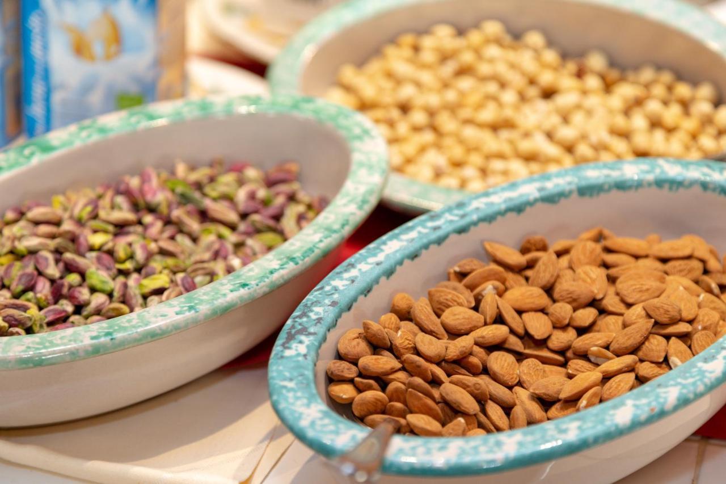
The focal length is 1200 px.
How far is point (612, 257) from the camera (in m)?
0.613
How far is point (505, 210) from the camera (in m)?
0.614
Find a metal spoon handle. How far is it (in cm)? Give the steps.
Location: (367, 454)
Opposite edges: (349, 478), (396, 421)
Size in pixels = √((396 − 349)² + (478 − 421)²) = 74 px
Real size ≈ 2.8 cm
Depth = focal length × real size / size in pixels = 1200 × 2.8 / 74 = 45.4 cm
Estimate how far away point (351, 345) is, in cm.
53.5
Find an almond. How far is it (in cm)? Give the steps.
Location: (639, 287)
Opposite edges: (615, 287), (665, 285)
Size in pixels = √((665 − 615)² + (287 − 285)²) = 50 px
Real size ≈ 2.4 cm
Depth = focal length × real size / size in pixels = 1200 × 2.4 / 50 = 57.6 cm
